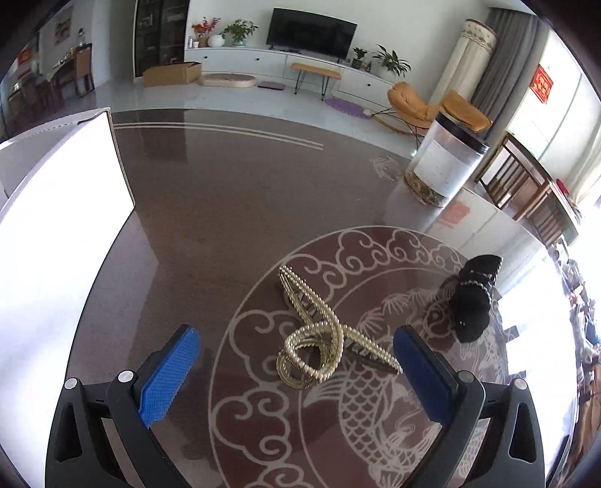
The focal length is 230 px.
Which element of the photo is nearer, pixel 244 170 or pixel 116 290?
pixel 116 290

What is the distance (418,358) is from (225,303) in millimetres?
120

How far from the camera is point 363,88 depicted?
190.1cm

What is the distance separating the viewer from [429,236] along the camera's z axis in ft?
0.77

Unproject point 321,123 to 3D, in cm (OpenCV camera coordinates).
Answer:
(20.1, -102.3, 151.7)

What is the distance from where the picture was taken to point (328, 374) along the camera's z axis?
110mm

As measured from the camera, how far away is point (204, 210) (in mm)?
188

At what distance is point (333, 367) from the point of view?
11.2cm

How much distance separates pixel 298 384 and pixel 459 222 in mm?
310

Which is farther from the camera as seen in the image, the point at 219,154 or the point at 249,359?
the point at 219,154

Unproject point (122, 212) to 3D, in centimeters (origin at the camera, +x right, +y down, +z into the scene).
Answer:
(-14.9, -4.0, 15.6)

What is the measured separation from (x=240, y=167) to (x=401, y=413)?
269mm

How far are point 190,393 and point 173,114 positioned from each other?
387 mm

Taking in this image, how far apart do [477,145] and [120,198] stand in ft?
1.25

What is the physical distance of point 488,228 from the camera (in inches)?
11.60

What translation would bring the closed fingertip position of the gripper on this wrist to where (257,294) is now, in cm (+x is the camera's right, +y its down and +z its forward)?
(-2.5, -1.0, 2.6)

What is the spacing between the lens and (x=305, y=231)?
19.7 cm

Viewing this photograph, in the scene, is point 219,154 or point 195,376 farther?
point 219,154

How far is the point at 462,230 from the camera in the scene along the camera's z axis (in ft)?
0.86

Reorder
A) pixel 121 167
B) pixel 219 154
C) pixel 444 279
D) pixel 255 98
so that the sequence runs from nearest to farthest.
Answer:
pixel 121 167 < pixel 444 279 < pixel 219 154 < pixel 255 98

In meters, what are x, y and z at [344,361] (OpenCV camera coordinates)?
(0.033, 0.069, 0.142)

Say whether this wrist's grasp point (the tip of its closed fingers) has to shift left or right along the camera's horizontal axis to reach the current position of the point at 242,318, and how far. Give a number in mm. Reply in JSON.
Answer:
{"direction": "left", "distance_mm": 34}

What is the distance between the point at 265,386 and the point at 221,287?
2.84 inches

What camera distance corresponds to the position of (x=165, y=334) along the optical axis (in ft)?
0.41

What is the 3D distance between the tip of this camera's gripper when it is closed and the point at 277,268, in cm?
5.1

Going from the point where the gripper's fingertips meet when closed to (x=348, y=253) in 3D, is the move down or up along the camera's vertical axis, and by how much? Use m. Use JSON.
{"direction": "up", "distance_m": 0.039}

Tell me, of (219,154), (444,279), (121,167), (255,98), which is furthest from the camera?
(255,98)
